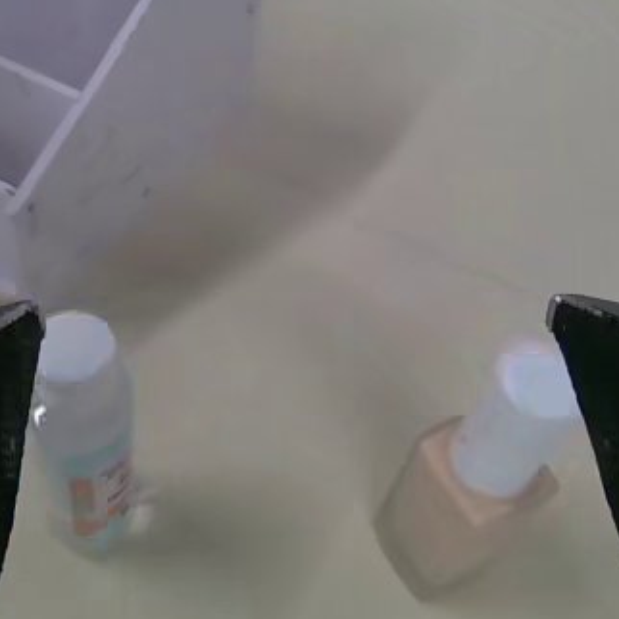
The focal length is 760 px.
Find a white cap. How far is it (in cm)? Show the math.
Position in the image: (506, 443)
Edge pixels: (483, 403), (556, 445)
Size in the image = sqrt((556 - 483)^2 + (445 - 403)^2) = 84 px
True size: about 2.1 cm
Depth = focal length * true size / size in the image = 760 * 2.1 / 84 = 19.0 cm
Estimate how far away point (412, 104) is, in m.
0.45
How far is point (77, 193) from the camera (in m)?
0.30
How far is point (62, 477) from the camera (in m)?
0.21
